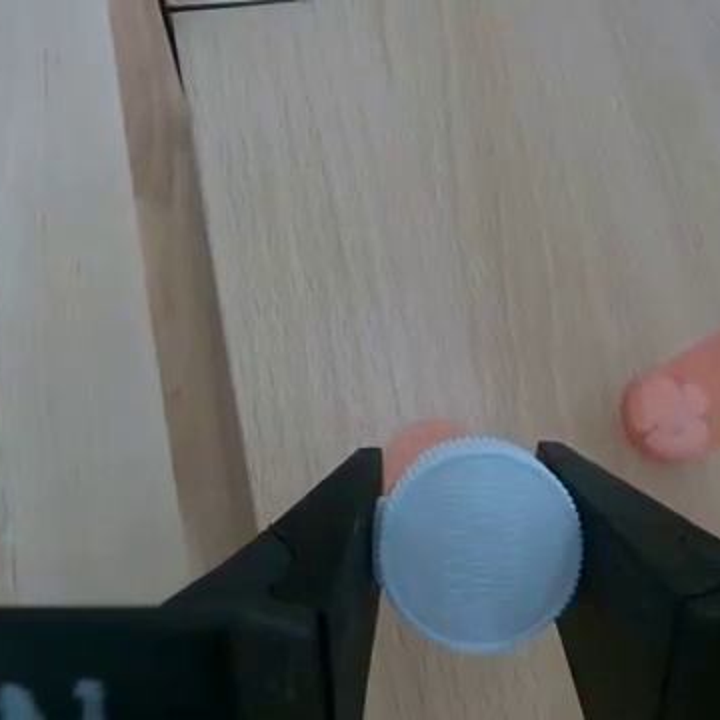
Prompt: Which way should a virtual pan shift the view, right or left, so that the white cap seen at (477, 557) drifts toward the centre?
Response: right

Prompt: Would the white cap seen at (477, 557) have to move leftward in the picture to reach its centre?
Response: yes

